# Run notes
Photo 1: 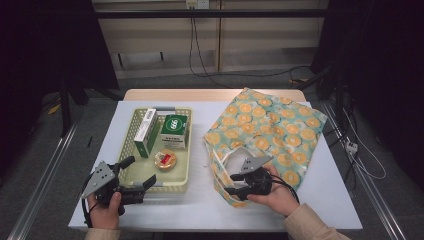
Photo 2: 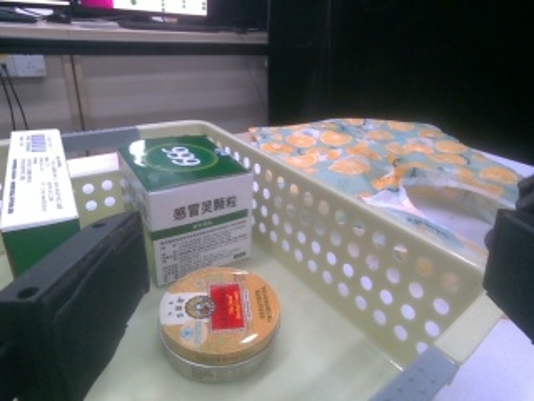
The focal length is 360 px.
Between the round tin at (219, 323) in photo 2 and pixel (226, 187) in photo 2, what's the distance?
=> 9.1 cm.
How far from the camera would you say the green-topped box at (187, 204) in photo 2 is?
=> 24.0 cm.
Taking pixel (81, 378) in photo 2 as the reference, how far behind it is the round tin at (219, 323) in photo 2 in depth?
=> 13.7 cm.
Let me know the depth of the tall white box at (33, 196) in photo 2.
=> 17.3 cm.
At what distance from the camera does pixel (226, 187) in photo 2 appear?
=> 25.2 cm.
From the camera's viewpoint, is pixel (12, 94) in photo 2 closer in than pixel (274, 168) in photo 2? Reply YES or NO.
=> NO.
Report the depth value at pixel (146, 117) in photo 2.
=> 159.6 cm.
